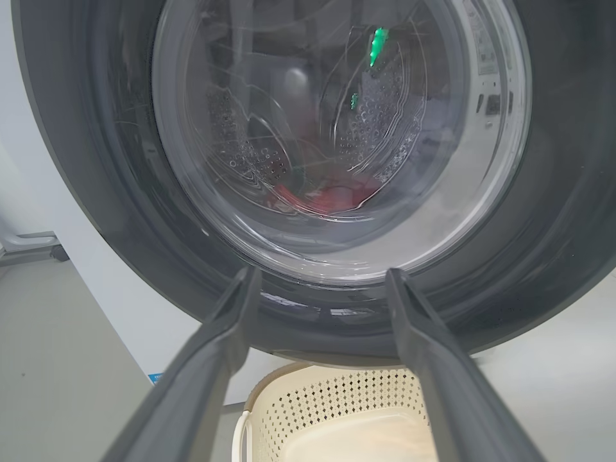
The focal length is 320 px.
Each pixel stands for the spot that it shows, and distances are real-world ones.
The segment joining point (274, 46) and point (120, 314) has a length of 13.7 inches.
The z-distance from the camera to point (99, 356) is 25.4 inches.
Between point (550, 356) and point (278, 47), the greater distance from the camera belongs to point (550, 356).
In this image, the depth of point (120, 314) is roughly 15.3 inches.
